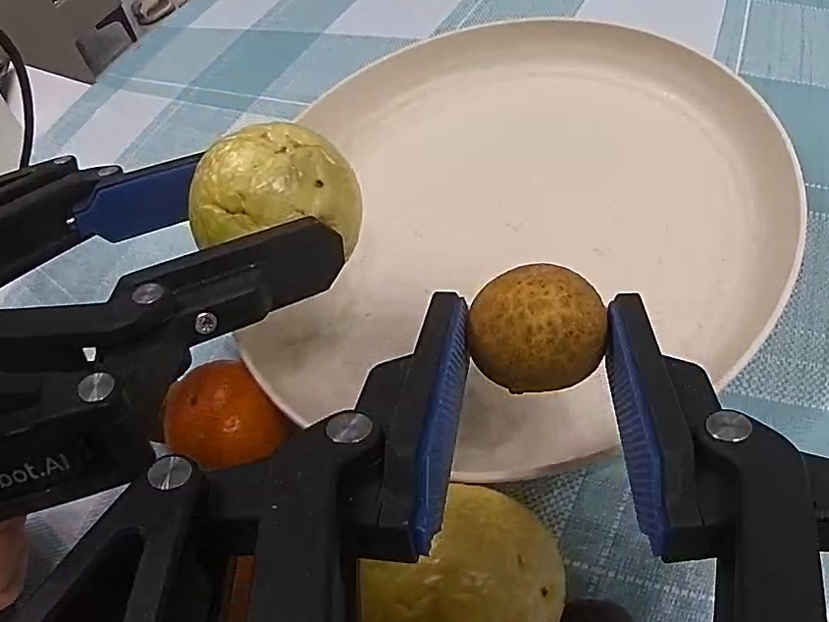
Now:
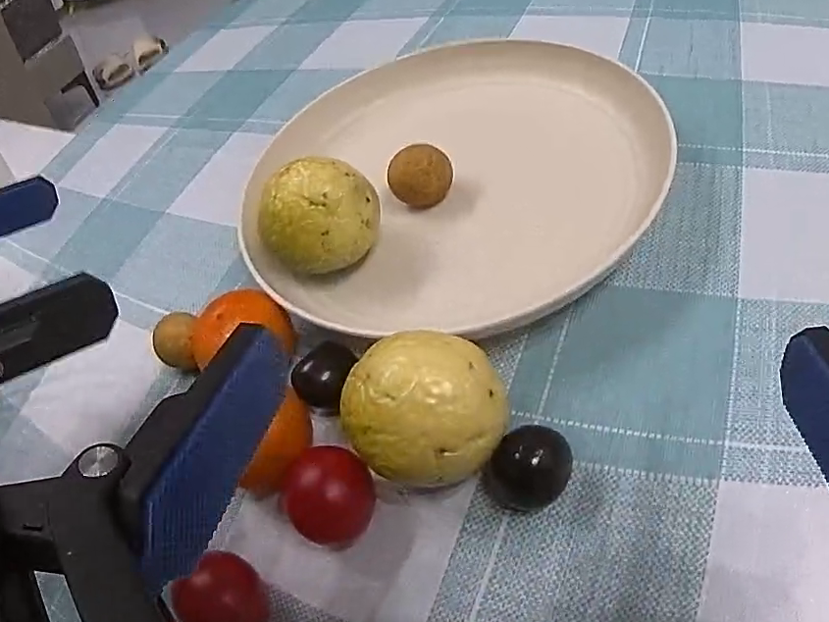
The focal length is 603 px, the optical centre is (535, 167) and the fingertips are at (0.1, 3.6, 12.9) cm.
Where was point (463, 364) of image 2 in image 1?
[505, 560]
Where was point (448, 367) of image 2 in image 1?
[484, 567]
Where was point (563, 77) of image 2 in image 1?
[645, 76]
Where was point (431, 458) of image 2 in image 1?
out of view
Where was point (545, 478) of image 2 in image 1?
out of view
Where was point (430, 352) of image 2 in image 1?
[460, 551]
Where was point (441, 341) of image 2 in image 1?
[479, 520]
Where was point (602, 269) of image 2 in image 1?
[725, 368]
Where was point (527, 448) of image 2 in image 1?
out of view
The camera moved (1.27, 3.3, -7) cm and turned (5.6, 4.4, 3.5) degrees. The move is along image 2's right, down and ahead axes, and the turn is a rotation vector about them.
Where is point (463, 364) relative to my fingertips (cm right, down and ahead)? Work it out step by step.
Match in image 1: (505, 560)
Lens distortion: too large to triangulate
Estimated depth ≈ 16.2 cm
Right of the camera ≈ -2.0 cm
Down from the camera ≈ 5.5 cm
Offset = (right, down, depth) − fingertips = (-2.0, 5.5, 16.2) − (0.1, 3.6, 12.9) = (-2.1, 1.9, 3.3) cm
If I closed now, would that point be between the fingertips? no
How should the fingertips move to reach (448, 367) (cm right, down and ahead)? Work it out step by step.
Match in image 1: (484, 567)
Lens distortion: too large to triangulate
Estimated depth ≈ 16.0 cm
Right of the camera ≈ -2.4 cm
Down from the camera ≈ 5.6 cm
Offset = (right, down, depth) − fingertips = (-2.4, 5.6, 16.0) − (0.1, 3.6, 12.9) = (-2.5, 2.0, 3.1) cm
If I closed now, would that point be between the fingertips? no
